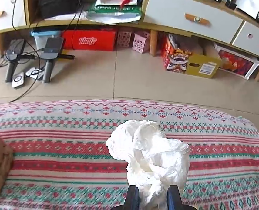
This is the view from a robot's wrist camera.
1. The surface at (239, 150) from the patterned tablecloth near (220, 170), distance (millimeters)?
My estimate is 65 mm.
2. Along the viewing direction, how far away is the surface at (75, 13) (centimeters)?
78.1 cm or so.
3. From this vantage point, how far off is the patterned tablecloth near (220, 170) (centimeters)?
About 24.8 cm.
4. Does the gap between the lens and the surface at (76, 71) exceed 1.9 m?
No.
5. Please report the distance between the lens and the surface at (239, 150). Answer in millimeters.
Looks like 278 mm.
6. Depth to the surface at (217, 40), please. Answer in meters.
Somewhere near 0.868 m.
